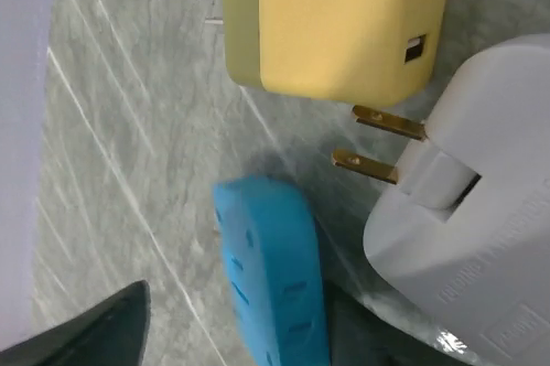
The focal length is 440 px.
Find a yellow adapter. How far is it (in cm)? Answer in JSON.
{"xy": [334, 32], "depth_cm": 8.6}
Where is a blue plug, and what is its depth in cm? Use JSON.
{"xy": [271, 280], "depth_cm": 12.5}
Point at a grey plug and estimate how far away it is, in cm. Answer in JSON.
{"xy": [504, 221], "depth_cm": 8.9}
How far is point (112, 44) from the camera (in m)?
0.184
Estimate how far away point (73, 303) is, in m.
0.403
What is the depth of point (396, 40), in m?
0.082
